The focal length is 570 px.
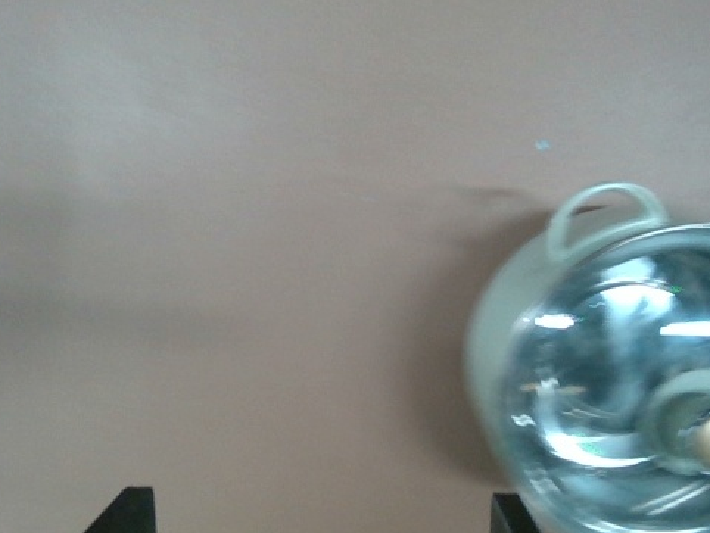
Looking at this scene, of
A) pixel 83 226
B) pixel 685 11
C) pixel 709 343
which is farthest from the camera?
pixel 83 226

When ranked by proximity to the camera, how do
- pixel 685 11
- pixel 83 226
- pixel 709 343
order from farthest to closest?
pixel 83 226 → pixel 685 11 → pixel 709 343

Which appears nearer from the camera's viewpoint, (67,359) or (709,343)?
(709,343)

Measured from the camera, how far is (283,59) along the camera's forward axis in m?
0.481

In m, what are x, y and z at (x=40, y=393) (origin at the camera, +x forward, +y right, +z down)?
(0.542, -0.303, 0.123)

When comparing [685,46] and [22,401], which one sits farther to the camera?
[22,401]

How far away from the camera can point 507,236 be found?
0.492 m

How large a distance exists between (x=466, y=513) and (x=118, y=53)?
1.699ft

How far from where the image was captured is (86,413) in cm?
54.2

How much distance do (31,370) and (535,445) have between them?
46.0 cm

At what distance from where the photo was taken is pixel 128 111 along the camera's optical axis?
0.495 m

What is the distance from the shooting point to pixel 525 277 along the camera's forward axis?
407mm

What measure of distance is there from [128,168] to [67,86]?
0.275 feet

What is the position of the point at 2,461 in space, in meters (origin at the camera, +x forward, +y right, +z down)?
(0.557, -0.353, 0.195)

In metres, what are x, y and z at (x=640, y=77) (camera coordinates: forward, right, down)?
(0.467, 0.230, -0.152)

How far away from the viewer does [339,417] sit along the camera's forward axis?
0.528 meters

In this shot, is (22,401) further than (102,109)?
Yes

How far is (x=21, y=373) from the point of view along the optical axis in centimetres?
54.0

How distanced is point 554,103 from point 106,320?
436 millimetres

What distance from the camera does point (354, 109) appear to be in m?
0.484

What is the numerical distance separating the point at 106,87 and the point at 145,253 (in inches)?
5.63

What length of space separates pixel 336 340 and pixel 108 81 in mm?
295

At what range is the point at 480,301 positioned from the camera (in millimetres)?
503
